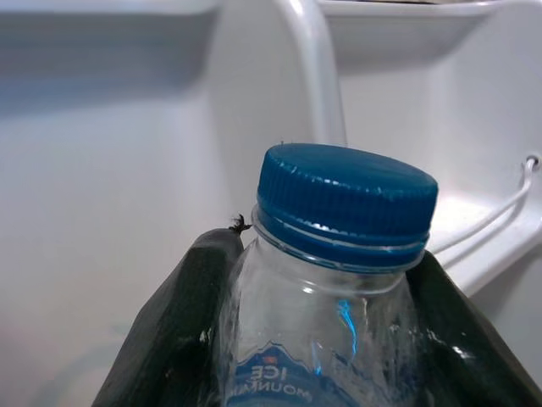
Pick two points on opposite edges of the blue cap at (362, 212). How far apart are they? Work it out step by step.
Physical size ~ 3.3 cm
Edges: (258, 187), (428, 228)
Size in the image = sqrt((428 - 258)**2 + (228 - 187)**2) = 175 px
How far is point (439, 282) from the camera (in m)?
0.067
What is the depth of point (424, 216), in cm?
6.3
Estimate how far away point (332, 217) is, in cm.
5.9
